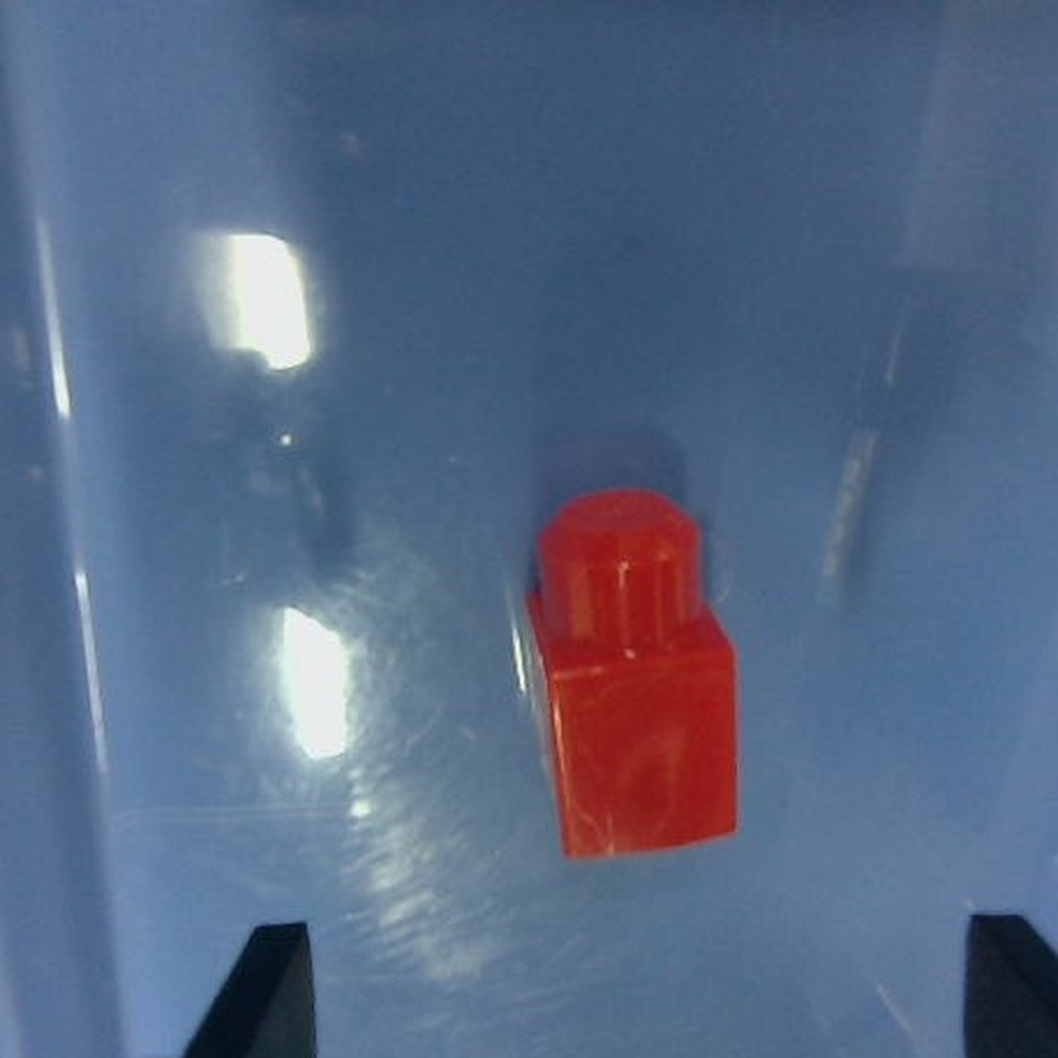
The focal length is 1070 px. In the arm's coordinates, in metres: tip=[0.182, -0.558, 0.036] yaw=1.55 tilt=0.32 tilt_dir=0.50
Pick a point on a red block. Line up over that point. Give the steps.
Red block: pixel (631, 647)
Where the gripper would land: (607, 869)
Offset right in the picture ~ 0.005 m
Offset up in the picture ~ 0.038 m
Picture right, in the arm's axes = (cos(yaw), sin(yaw)) = (cos(1.55), sin(1.55)) = (0.021, 1.000)
Picture up, in the arm's axes = (-sin(yaw), cos(yaw)) = (-1.000, 0.021)
Move = offset right * picture right + offset up * picture up = 0.005 * (0.021, 1.000) + 0.038 * (-1.000, 0.021) = (-0.038, 0.006) m
New position = tip + move = (0.182, -0.558) + (-0.038, 0.006) = (0.144, -0.552) m
Distance to move = sqrt((-0.038)**2 + 0.006**2) = 0.038 m
Already lined up (within 0.02 m)? 0.038 >= 0.02, so no
